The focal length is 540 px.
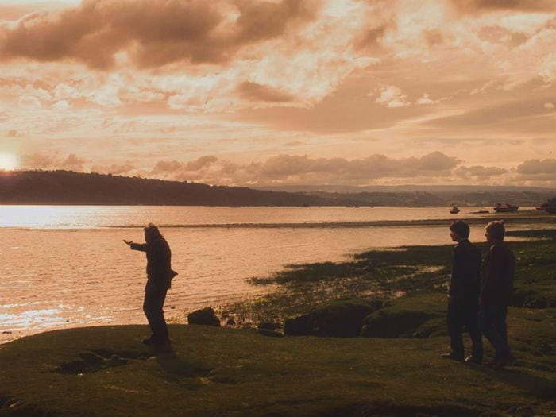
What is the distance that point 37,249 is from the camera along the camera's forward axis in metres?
78.2

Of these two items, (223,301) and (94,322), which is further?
(223,301)

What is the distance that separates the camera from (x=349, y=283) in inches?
1565

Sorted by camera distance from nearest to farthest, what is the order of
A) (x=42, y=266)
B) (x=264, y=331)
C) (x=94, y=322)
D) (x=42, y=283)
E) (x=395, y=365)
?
(x=395, y=365), (x=264, y=331), (x=94, y=322), (x=42, y=283), (x=42, y=266)

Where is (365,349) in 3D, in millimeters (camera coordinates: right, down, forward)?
(2161, 3481, 13398)

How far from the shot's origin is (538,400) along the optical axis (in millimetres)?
9609

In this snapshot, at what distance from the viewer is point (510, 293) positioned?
1186 centimetres

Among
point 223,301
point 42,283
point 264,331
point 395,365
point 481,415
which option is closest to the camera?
point 481,415

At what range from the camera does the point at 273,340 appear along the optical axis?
14.4 metres

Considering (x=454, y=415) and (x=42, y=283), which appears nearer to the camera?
(x=454, y=415)

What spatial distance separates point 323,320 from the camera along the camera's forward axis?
1955cm

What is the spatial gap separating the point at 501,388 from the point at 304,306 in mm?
20106

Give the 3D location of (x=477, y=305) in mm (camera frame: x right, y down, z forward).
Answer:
(4433, 2151, 12078)

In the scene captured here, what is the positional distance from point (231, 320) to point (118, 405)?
1671 centimetres

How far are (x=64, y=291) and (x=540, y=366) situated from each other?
34814 mm

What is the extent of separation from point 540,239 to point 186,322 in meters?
59.8

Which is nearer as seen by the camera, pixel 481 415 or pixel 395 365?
pixel 481 415

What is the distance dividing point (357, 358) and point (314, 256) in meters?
52.0

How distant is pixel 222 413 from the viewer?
904 cm

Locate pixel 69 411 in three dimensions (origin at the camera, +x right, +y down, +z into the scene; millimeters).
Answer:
(-3490, 3390, 9109)

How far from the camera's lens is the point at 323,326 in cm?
1944

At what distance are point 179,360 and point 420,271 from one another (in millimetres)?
36467

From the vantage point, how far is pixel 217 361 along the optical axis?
470 inches
